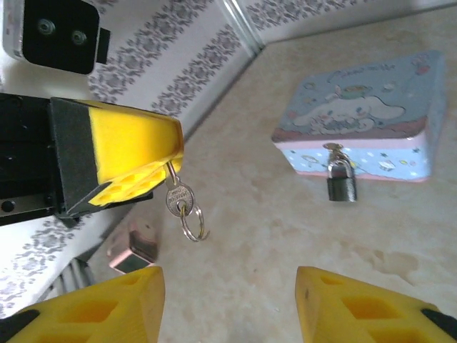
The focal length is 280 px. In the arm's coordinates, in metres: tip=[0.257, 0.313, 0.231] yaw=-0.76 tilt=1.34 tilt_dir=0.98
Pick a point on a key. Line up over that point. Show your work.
Key: pixel (176, 197)
Spot straight below the gripper: below the picture
Gap right in the picture ≈ -0.027 m
Gap up in the picture ≈ 0.047 m
Picture right, in the arm's axes = (cos(yaw), sin(yaw)) = (cos(-0.76), sin(-0.76)) = (0.725, -0.689)
Picture up, in the arm's axes = (-sin(yaw), cos(yaw)) = (0.689, 0.725)
Move = gap right · picture right + gap up · picture up = -0.027 · (0.725, -0.689) + 0.047 · (0.689, 0.725) = (0.013, 0.053) m
Target = tip + move = (0.257, 0.313) + (0.013, 0.053) = (0.270, 0.366) m
Distance to move = √(0.013² + 0.053²) = 0.055 m
Lined up to begin with (within 0.02 m)? 0.055 ≥ 0.02, so no
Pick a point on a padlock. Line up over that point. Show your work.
Padlock: pixel (341, 182)
Spot straight below the gripper: below the picture
Gap right in the picture ≈ 0.030 m
Gap up in the picture ≈ 0.192 m
Picture right, in the arm's axes = (cos(yaw), sin(yaw)) = (cos(-0.76), sin(-0.76)) = (0.725, -0.689)
Picture up, in the arm's axes = (-sin(yaw), cos(yaw)) = (0.689, 0.725)
Move = gap right · picture right + gap up · picture up = 0.030 · (0.725, -0.689) + 0.192 · (0.689, 0.725) = (0.154, 0.119) m
Target = tip + move = (0.257, 0.313) + (0.154, 0.119) = (0.411, 0.432) m
Distance to move = √(0.154² + 0.119²) = 0.195 m
Lined up to begin with (within 0.02 m)? 0.195 ≥ 0.02, so no
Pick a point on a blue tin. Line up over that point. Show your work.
Blue tin: pixel (364, 114)
Spot straight below the gripper: below the picture
Gap right in the picture ≈ 0.084 m
Gap up in the picture ≈ 0.225 m
Picture right, in the arm's axes = (cos(yaw), sin(yaw)) = (cos(-0.76), sin(-0.76)) = (0.725, -0.689)
Picture up, in the arm's axes = (-sin(yaw), cos(yaw)) = (0.689, 0.725)
Move = gap right · picture right + gap up · picture up = 0.084 · (0.725, -0.689) + 0.225 · (0.689, 0.725) = (0.216, 0.105) m
Target = tip + move = (0.257, 0.313) + (0.216, 0.105) = (0.473, 0.418) m
Distance to move = √(0.216² + 0.105²) = 0.240 m
Lined up to begin with (within 0.02 m)? 0.240 ≥ 0.02, so no
